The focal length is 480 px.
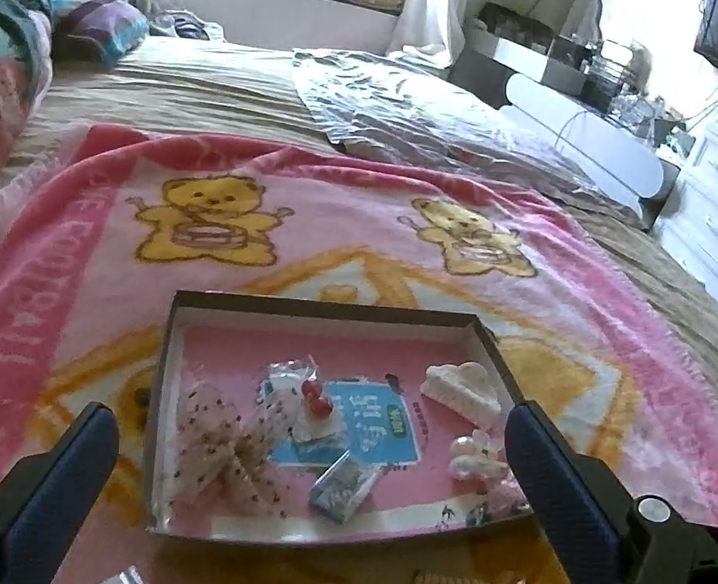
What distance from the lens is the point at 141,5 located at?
6.503 ft

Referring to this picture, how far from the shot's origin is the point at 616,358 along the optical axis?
55.5 centimetres

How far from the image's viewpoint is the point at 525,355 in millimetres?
513

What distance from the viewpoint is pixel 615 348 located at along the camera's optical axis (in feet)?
1.866

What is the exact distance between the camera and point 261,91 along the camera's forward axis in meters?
1.069

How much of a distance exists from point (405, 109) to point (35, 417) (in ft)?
3.826

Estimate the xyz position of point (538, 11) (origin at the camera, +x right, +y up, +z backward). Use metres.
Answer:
(1.248, 1.833, -2.617)

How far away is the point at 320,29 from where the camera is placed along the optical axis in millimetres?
2542

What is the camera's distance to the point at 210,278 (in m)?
0.475

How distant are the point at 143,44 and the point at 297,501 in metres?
1.474

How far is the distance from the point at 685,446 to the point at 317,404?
450 millimetres

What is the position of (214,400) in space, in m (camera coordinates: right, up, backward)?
(-0.096, -0.074, -0.306)

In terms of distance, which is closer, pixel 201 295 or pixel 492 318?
pixel 201 295

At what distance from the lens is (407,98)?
1.354 m

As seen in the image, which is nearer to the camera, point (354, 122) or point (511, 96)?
point (354, 122)

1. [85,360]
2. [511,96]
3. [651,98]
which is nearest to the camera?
[85,360]

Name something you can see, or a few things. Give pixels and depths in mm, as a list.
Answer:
- small glossy packet (343, 486): 302 mm
- dotted gauzy bow (225, 444): 301 mm
- red-beaded bag (309, 400): 361 mm
- shallow rectangular cardboard tray (322, 307): 438 mm

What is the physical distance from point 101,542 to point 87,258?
310 millimetres
